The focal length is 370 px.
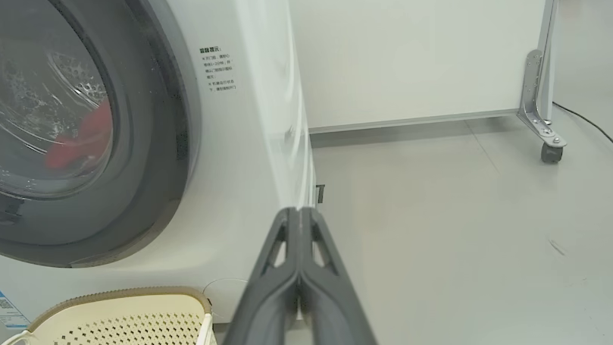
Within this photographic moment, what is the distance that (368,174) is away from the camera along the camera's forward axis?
105.1 centimetres

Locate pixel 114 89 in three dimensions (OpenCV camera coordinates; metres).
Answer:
(-0.201, -0.087, 0.382)

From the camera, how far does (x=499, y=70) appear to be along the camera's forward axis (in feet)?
3.396

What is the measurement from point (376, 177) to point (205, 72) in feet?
2.326

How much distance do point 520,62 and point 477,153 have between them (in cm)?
25.1

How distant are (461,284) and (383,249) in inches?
6.58

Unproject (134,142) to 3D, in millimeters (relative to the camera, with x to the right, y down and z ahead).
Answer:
(-191, -34, 402)

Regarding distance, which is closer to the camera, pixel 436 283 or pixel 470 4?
pixel 436 283

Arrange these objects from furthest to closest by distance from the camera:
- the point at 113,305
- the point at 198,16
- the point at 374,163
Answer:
the point at 374,163 → the point at 113,305 → the point at 198,16

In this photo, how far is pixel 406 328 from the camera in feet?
1.968

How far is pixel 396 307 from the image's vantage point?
0.642m

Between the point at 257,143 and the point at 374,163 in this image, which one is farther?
the point at 374,163

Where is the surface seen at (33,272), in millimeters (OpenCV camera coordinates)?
(-445, 161, 554)

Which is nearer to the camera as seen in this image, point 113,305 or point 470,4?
point 113,305

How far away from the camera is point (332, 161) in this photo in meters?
1.152

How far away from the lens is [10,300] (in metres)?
0.593

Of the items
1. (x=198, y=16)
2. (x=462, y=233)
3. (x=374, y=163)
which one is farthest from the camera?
(x=374, y=163)

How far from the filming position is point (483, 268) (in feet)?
2.280

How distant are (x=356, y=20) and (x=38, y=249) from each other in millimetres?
873

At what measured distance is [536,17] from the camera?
0.972 metres

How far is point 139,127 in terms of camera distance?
39.2 cm

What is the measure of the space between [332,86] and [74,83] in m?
0.753

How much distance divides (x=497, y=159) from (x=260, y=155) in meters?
0.807
